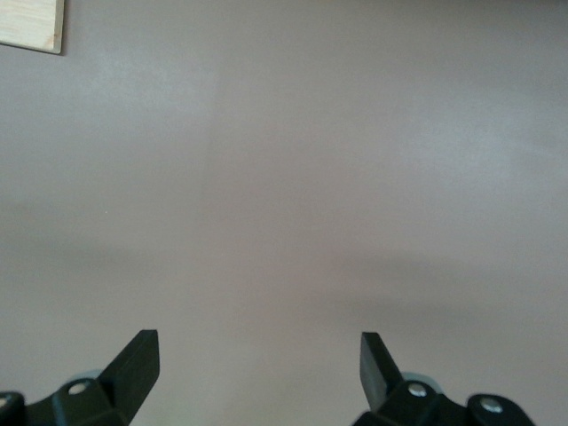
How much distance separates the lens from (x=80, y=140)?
0.519 meters

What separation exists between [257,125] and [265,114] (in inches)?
0.78

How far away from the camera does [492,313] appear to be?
1.880 feet

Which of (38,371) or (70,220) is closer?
(70,220)

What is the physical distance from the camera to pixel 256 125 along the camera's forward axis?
1.705 feet

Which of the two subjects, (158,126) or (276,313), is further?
(276,313)

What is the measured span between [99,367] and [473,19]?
31.94 inches

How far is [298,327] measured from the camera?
573mm

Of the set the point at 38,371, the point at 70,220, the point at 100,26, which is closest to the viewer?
the point at 100,26

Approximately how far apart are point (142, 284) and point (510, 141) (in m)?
0.626

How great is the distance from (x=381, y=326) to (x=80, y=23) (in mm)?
657

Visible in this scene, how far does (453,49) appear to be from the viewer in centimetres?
50.5

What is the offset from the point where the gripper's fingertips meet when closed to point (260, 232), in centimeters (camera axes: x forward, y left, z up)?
(38.2, 3.0, 3.0)

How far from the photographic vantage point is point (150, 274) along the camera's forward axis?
0.554 metres

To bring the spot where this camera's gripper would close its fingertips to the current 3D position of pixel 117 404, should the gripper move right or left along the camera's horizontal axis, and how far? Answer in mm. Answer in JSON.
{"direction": "left", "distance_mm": 46}

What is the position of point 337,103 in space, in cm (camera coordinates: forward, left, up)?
(51.6, -7.7, 16.7)

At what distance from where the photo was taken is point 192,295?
561 millimetres

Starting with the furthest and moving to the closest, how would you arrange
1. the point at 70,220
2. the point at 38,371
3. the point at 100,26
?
the point at 38,371, the point at 70,220, the point at 100,26

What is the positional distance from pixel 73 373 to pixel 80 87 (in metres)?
0.470

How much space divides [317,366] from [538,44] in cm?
60.9

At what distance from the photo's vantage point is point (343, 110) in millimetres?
518

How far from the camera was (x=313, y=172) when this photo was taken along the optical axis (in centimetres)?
53.2

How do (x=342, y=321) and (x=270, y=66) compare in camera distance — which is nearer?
(x=270, y=66)

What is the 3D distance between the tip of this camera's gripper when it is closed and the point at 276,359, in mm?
458

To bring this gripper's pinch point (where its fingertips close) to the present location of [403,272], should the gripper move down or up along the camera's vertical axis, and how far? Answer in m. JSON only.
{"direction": "down", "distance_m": 0.036}

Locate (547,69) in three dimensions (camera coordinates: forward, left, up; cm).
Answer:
(51.2, -39.2, 21.8)

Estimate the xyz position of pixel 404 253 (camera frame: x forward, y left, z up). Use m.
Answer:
(0.554, -0.191, -0.063)
